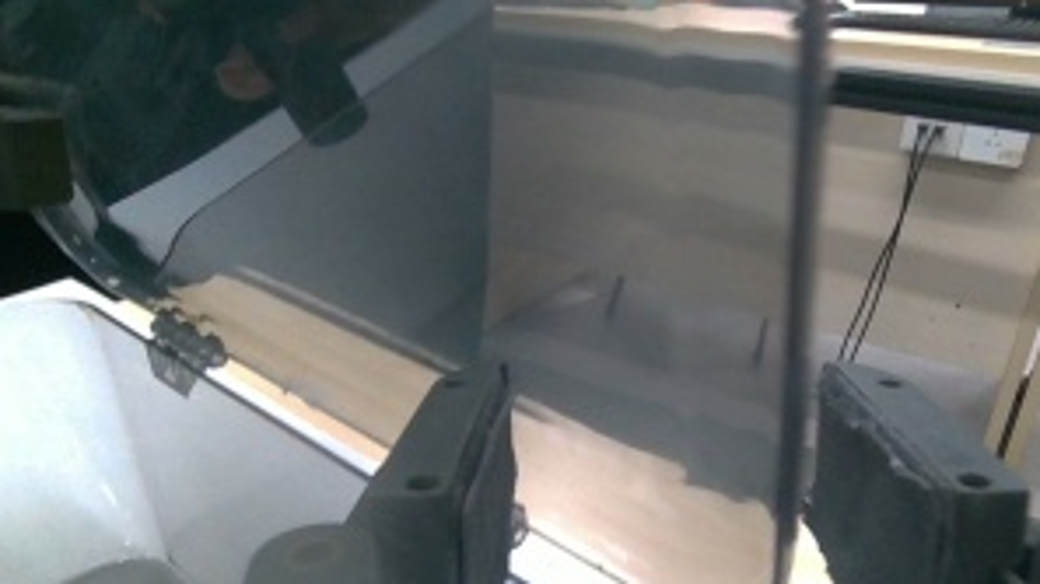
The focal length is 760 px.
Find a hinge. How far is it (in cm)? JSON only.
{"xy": [187, 351], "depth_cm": 19.3}
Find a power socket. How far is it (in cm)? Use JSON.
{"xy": [943, 148], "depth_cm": 112.0}
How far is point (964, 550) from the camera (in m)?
0.071
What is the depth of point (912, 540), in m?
0.075
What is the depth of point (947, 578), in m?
0.071
